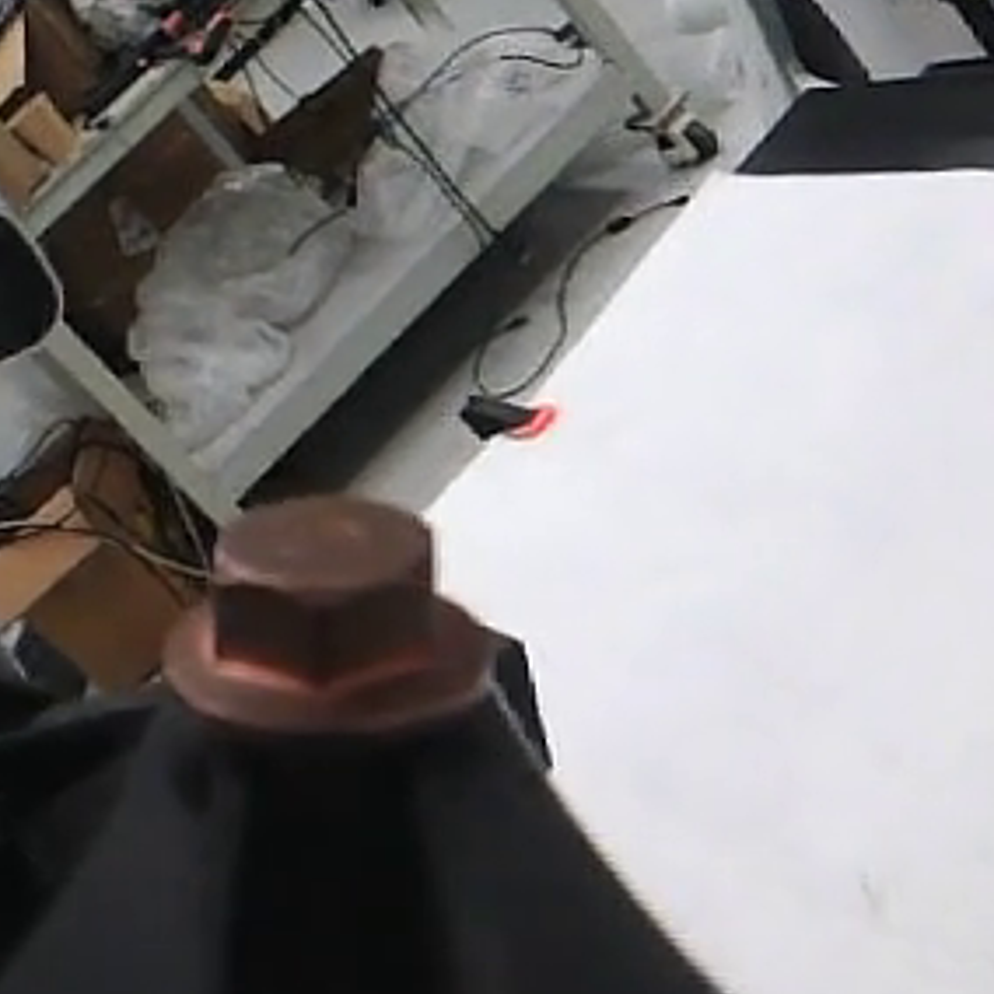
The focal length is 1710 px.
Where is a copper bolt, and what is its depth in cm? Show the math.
Location: (320, 635)
Edges: (329, 498), (329, 733)
Span in the image = 733 - 498 = 235 px
Physical span ≈ 1.4 cm
Depth = focal length · physical span / span in the image = 1710 · 1.4 / 235 = 10.2 cm
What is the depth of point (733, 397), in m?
0.65
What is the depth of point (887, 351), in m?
0.61
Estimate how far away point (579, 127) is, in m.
2.31
